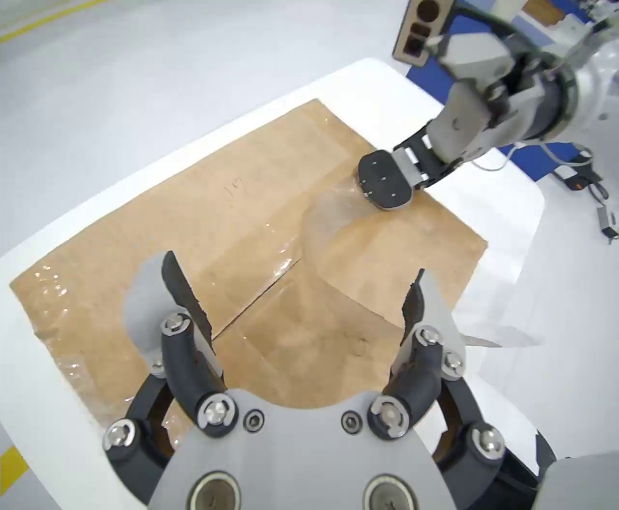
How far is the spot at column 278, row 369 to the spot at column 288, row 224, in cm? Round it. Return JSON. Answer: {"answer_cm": 11}
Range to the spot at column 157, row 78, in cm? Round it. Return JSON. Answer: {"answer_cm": 133}
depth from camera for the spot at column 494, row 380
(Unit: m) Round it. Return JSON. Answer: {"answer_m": 0.95}
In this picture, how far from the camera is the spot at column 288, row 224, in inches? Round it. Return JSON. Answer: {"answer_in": 7}
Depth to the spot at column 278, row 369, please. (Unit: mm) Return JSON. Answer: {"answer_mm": 146}
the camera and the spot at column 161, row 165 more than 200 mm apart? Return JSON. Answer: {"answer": true}
